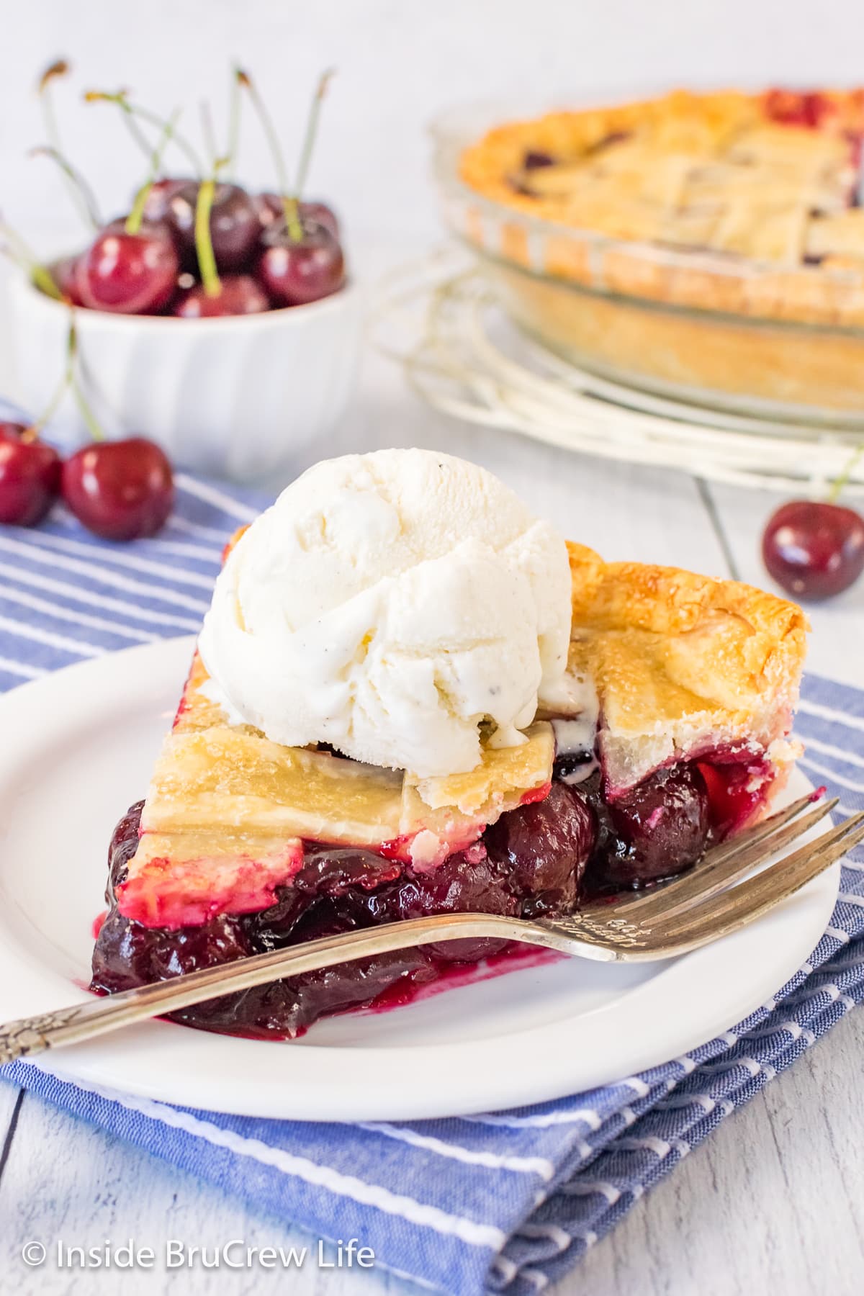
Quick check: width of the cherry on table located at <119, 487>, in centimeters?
2.6 cm
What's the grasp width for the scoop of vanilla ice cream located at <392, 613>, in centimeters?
6.3 cm
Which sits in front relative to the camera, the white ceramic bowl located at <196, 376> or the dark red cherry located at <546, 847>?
The dark red cherry
